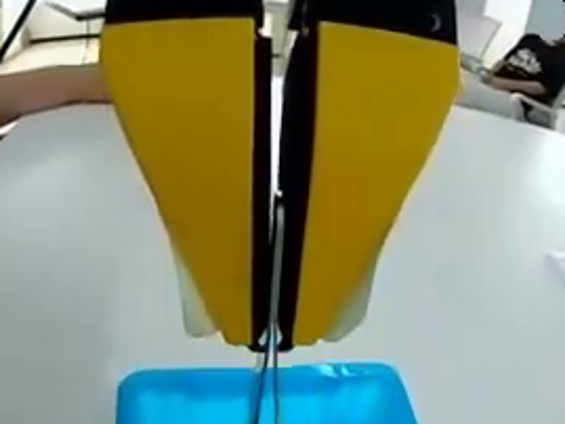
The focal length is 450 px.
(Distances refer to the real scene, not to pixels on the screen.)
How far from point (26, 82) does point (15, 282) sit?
1.167 feet

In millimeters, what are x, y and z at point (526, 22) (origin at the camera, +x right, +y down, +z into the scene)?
(2116, -1771, 3250)

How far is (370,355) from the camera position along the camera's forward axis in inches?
10.10

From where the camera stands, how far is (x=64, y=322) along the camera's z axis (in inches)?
9.51

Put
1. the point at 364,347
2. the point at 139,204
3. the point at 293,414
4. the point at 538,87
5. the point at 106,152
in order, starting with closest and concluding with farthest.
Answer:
1. the point at 293,414
2. the point at 364,347
3. the point at 139,204
4. the point at 106,152
5. the point at 538,87

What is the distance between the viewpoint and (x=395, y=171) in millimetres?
59

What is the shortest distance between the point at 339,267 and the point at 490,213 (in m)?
0.438

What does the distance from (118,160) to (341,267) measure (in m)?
0.399

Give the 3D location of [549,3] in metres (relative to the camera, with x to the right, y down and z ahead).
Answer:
(1.420, -1.201, 1.901)

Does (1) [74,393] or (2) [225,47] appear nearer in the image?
(2) [225,47]

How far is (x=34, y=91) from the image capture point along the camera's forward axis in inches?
19.85

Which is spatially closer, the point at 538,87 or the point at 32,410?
the point at 32,410

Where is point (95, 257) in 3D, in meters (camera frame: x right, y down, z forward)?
(-0.133, 0.029, 0.296)

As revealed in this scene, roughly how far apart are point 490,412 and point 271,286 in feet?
0.766

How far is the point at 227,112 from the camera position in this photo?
56mm

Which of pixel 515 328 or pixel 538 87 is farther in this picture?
pixel 538 87

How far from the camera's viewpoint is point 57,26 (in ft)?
12.286

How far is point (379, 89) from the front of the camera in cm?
5.7

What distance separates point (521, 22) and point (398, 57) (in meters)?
4.213

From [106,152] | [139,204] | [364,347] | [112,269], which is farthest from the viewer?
[106,152]

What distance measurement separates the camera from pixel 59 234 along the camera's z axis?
31.2 centimetres

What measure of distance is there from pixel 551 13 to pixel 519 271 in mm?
2274

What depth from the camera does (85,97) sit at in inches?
21.12
